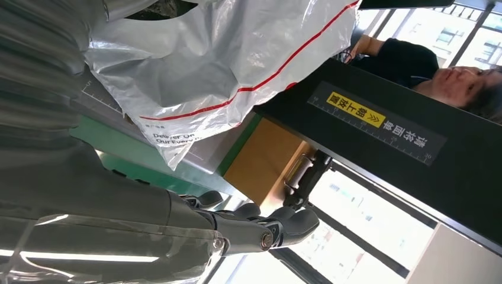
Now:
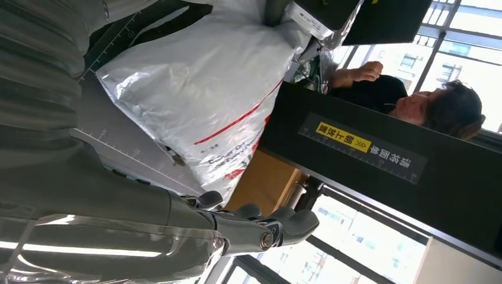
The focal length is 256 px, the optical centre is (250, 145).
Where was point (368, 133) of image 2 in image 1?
[383, 107]
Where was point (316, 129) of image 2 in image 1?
[327, 99]
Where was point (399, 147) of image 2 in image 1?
[416, 125]
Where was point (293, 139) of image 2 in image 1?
[301, 109]
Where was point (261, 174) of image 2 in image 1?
[268, 144]
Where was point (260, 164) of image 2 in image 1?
[267, 134]
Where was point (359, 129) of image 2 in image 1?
[373, 102]
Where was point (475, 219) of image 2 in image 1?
[490, 208]
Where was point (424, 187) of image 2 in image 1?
[437, 170]
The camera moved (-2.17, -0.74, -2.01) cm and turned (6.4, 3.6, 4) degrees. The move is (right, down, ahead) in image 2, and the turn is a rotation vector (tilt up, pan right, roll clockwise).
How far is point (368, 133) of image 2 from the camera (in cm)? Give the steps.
Same point in image 1: (383, 107)
Lens distortion: small
With the camera's turn undone = (383, 107) rotated by (-6.4, -3.6, -4) degrees = (360, 128)
Disparity in x = 360 - 368 = -8 px, too small to triangulate
Depth by eye ≈ 44.0 cm
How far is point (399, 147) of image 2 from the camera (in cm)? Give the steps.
Same point in image 1: (416, 125)
Lens distortion: small
With the camera's turn undone = (416, 125) rotated by (-6.4, -3.6, -4) degrees = (393, 143)
Disparity in x = 393 - 399 = -6 px, too small to triangulate
Depth by eye ≈ 41.6 cm
